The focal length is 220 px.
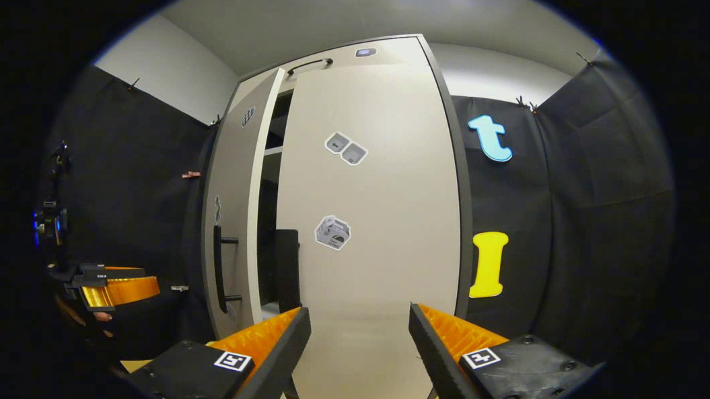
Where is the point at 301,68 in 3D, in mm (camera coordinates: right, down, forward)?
(-127, -362, 419)

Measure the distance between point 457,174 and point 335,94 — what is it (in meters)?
0.263

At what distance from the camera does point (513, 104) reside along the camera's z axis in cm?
85.4

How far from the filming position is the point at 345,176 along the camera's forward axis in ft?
1.023

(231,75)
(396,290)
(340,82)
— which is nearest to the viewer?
(396,290)

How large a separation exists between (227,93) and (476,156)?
1.895 meters

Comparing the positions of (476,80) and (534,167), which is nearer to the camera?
(534,167)

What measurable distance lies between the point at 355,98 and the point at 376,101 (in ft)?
0.126

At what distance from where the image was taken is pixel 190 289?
0.740 m

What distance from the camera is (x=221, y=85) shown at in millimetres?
1303

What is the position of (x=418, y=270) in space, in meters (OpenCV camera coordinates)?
(0.085, 0.106, 0.260)

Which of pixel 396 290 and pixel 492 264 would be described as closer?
pixel 396 290

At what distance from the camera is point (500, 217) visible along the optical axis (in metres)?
0.770

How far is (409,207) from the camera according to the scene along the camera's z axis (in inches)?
11.06

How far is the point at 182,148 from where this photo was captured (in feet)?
2.767

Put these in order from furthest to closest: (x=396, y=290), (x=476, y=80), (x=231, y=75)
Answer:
(x=231, y=75)
(x=476, y=80)
(x=396, y=290)

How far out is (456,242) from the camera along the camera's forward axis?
0.256 meters

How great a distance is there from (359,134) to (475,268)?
2.605 ft

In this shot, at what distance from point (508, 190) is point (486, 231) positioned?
0.237m

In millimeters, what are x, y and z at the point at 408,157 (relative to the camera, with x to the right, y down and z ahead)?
(76, -69, 294)

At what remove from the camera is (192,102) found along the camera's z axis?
1.025m

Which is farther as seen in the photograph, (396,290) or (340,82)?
(340,82)

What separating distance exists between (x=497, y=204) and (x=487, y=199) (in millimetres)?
55
